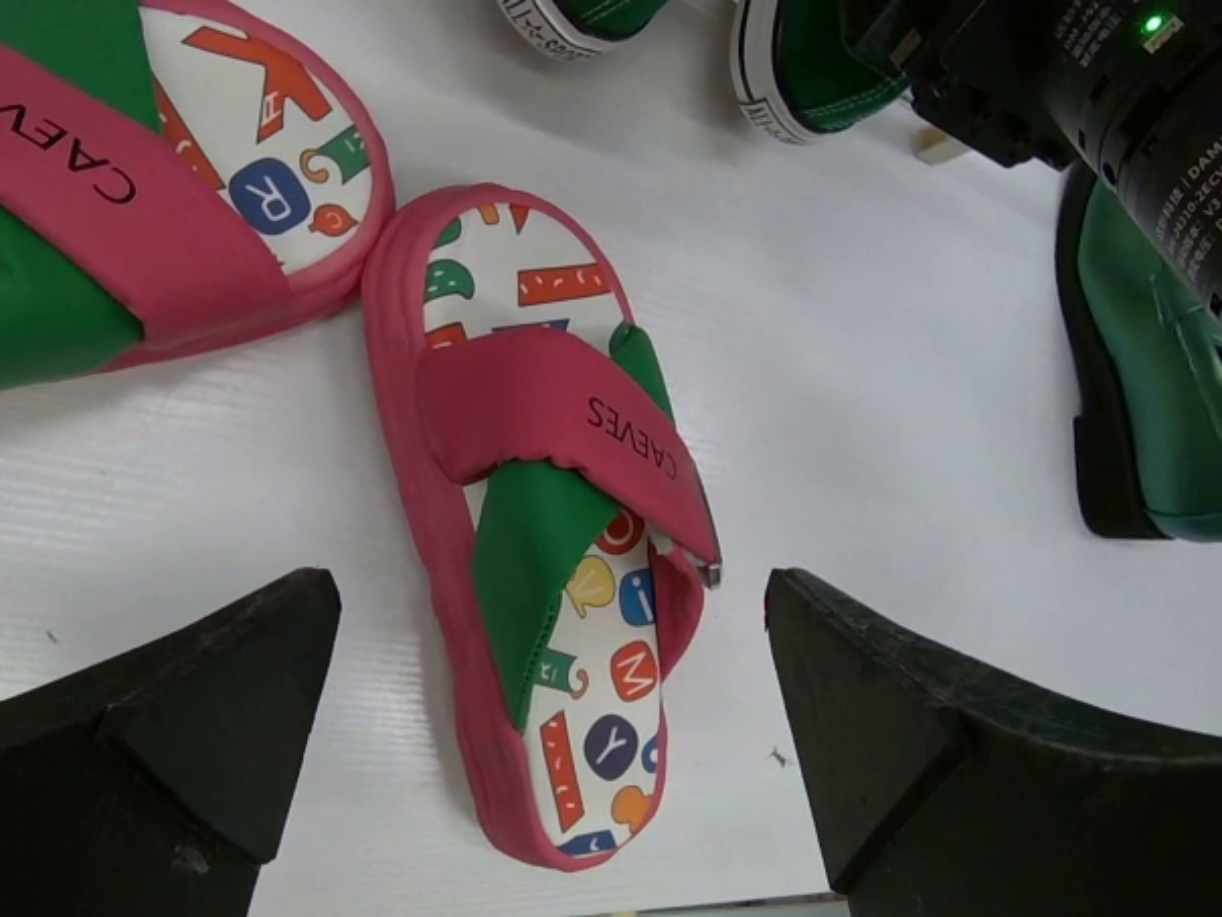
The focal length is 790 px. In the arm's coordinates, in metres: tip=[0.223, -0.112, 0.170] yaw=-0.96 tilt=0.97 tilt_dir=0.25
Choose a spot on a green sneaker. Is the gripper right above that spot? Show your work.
Green sneaker: at (802, 86)
Going straight down, the gripper lands at: (365, 539)
Error right in the image ≈ 0.151 m
Error up in the image ≈ 0.172 m
Image right, in the arm's axes = (cos(yaw), sin(yaw)) = (cos(-0.96), sin(-0.96)) = (0.574, -0.819)
Image up, in the arm's axes = (-sin(yaw), cos(yaw)) = (0.819, 0.574)
Move = error right * image right + error up * image up = 0.151 * (0.574, -0.819) + 0.172 * (0.819, 0.574) = (0.228, -0.025) m
Target = tip + move = (0.223, -0.112) + (0.228, -0.025) = (0.451, -0.137) m
Distance to move = sqrt(0.228^2 + (-0.025)^2) = 0.229 m
Lined up (within 0.02 m)? 0.229 >= 0.02, so no
